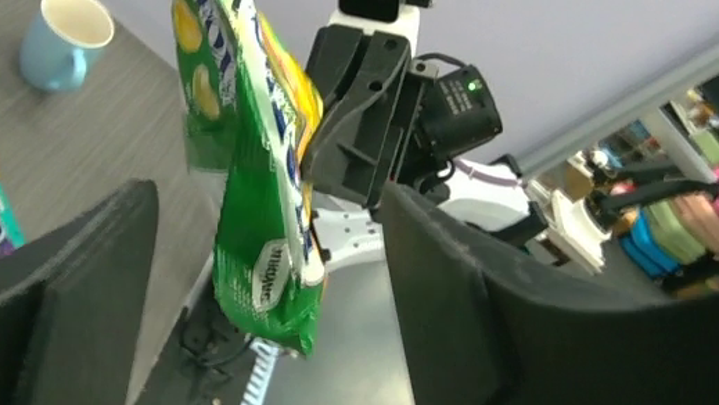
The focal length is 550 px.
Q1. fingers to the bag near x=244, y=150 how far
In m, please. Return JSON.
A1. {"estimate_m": 0.015}

